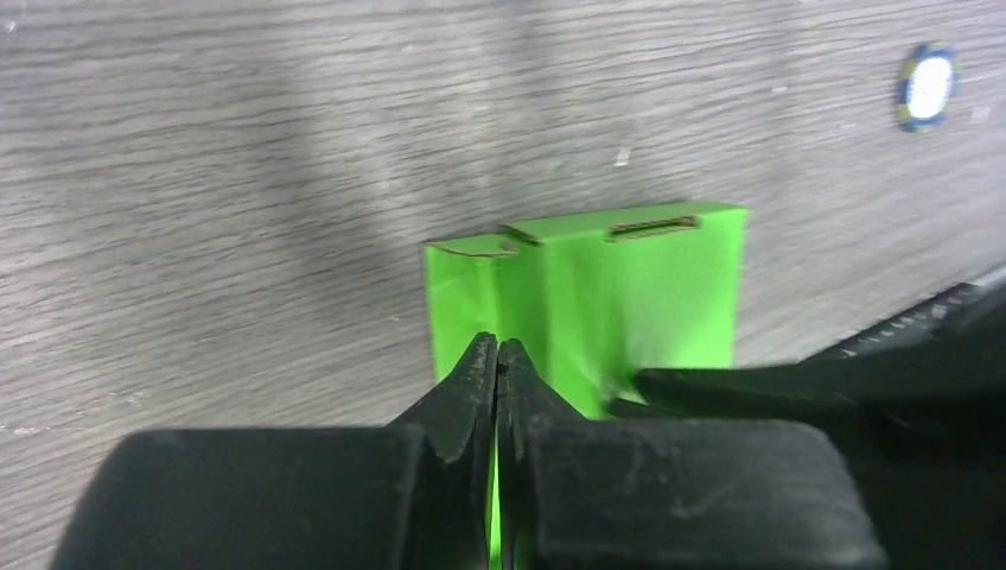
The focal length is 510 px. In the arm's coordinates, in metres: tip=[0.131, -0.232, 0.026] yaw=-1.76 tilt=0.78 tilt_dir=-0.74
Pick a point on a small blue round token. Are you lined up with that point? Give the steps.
Small blue round token: pixel (927, 88)
Spot straight below the gripper: (469, 332)
Error right in the image ≈ 0.228 m
Error up in the image ≈ 0.089 m
Image right, in the arm's axes = (cos(yaw), sin(yaw)) = (cos(-1.76), sin(-1.76)) = (-0.188, -0.982)
Image up, in the arm's axes = (-sin(yaw), cos(yaw)) = (0.982, -0.188)
Move = error right · image right + error up · image up = 0.228 · (-0.188, -0.982) + 0.089 · (0.982, -0.188) = (0.045, -0.241) m
New position = tip + move = (0.131, -0.232) + (0.045, -0.241) = (0.176, -0.473) m
Distance to move = √(0.045² + (-0.241)²) = 0.245 m
Lined up (within 0.02 m)? 0.245 ≥ 0.02, so no
